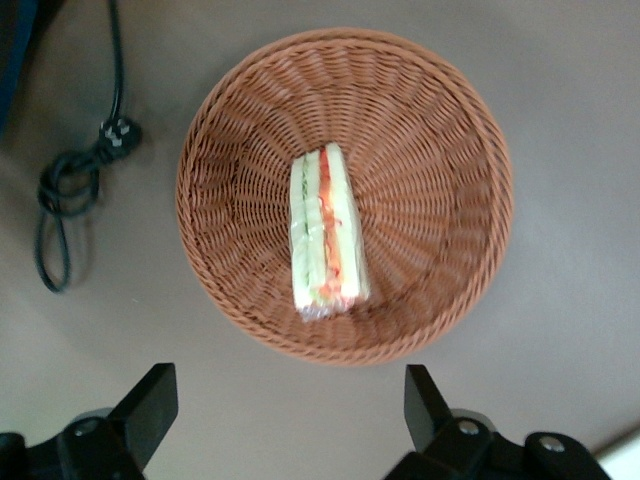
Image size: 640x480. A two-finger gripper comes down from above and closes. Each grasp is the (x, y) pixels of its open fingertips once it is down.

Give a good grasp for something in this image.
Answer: [[283, 283], [376, 265]]

